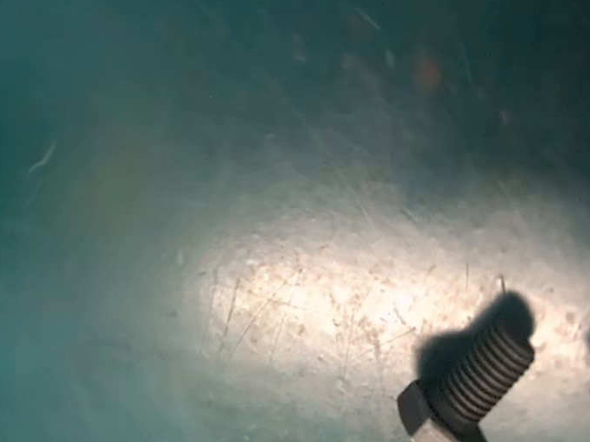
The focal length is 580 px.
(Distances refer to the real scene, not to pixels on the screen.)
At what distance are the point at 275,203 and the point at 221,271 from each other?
0.082 ft

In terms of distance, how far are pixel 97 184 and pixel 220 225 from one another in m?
0.04

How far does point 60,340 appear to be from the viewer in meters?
0.19

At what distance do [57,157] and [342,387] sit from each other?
3.72 inches

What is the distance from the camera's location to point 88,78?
0.16m

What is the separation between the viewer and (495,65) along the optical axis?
11.9cm

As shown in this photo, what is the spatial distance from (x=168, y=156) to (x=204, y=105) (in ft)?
0.05

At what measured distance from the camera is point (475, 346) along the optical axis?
0.13 meters

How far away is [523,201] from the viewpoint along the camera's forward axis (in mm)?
124

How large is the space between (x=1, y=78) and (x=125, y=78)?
3.6 centimetres

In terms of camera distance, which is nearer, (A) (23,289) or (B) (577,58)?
(B) (577,58)

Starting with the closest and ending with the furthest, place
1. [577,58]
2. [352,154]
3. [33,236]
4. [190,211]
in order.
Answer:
[577,58] → [352,154] → [190,211] → [33,236]

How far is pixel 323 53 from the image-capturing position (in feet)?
0.43

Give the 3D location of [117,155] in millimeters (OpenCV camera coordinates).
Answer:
(-43, -15, 161)

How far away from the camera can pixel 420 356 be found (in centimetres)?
14.5

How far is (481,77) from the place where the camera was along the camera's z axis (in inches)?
4.75

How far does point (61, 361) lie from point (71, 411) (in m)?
0.02

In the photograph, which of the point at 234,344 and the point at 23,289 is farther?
the point at 23,289

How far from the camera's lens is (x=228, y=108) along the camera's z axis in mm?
145

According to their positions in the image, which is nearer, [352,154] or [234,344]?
[352,154]

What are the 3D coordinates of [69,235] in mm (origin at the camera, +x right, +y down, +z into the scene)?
(-60, 4, 175)

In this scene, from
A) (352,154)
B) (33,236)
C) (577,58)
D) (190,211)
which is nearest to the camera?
(577,58)

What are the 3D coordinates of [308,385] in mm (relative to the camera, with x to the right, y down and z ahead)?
(5, 43, 161)
